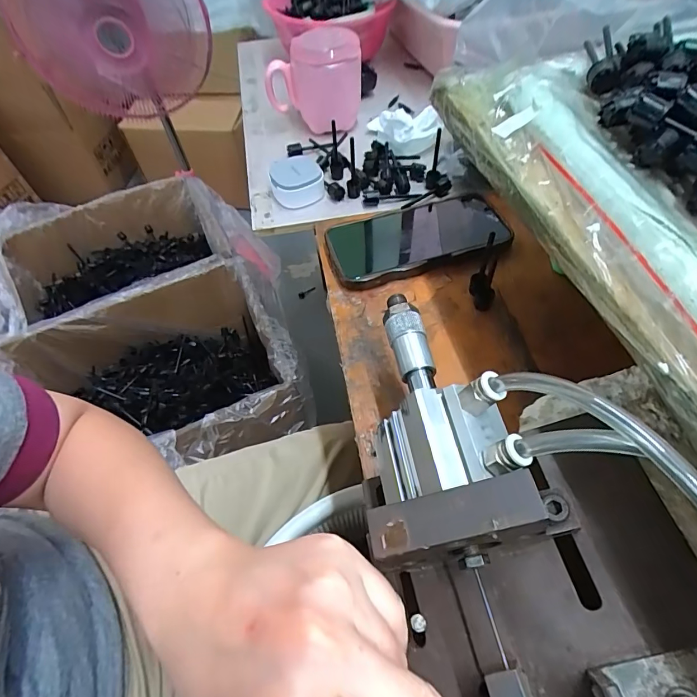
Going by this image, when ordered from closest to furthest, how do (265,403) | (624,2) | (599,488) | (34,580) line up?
(599,488)
(624,2)
(34,580)
(265,403)

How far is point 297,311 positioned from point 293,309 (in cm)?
1.4

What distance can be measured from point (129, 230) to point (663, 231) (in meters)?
1.078

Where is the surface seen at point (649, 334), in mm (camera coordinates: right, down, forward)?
(122, -6, 168)

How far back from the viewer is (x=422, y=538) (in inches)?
6.58

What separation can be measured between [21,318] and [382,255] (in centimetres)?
64.1

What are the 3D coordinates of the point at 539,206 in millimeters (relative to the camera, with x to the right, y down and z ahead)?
(103, -76, 223)

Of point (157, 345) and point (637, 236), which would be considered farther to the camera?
point (157, 345)

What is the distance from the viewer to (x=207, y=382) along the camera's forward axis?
2.635ft

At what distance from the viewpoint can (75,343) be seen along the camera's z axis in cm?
74.5

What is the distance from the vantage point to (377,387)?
1.041 ft

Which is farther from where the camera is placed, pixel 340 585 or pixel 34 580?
pixel 34 580

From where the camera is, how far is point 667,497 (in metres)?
0.214

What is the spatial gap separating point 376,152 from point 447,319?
0.780 feet

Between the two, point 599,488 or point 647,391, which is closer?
point 599,488

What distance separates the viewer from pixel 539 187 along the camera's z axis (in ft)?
0.750

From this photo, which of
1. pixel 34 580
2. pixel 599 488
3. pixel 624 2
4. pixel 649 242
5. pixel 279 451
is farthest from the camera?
pixel 279 451

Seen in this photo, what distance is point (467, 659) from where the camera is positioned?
0.199 metres

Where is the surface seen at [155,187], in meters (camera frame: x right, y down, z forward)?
(-0.433, -0.361, 0.936)

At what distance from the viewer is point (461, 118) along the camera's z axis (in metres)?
0.287

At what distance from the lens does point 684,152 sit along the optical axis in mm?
202

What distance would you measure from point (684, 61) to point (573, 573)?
11.16 inches

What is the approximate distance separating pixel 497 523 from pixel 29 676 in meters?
0.307
